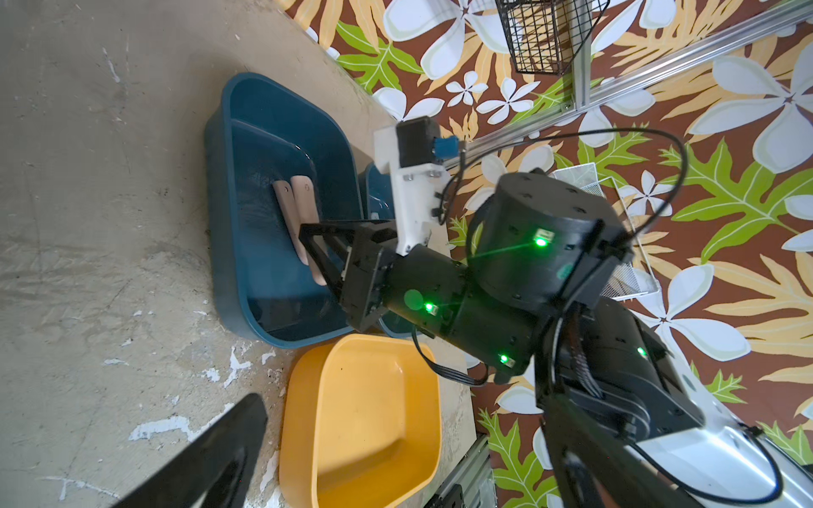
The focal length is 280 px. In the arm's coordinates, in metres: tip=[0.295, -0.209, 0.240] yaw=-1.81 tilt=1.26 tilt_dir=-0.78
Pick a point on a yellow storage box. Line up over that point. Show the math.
Yellow storage box: at (360, 448)
Spot straight below the gripper: (133, 411)
Offset right in the image ≈ 0.245 m
Offset up in the image ≈ -0.039 m
Image right, in the arm's axes = (cos(yaw), sin(yaw)) = (cos(-1.81), sin(-1.81)) = (-0.237, -0.972)
Image up, in the arm's axes = (-sin(yaw), cos(yaw)) = (0.972, -0.237)
Move = offset right × image right + offset up × image up = 0.245 × (-0.237, -0.972) + (-0.039) × (0.972, -0.237) = (-0.096, -0.229) m
New position = tip + move = (0.295, -0.209) + (-0.096, -0.229) = (0.199, -0.438) m
Distance to move = √((-0.096)² + (-0.229)²) = 0.248 m
Lined up before moving (within 0.02 m)? 0.248 ≥ 0.02, so no
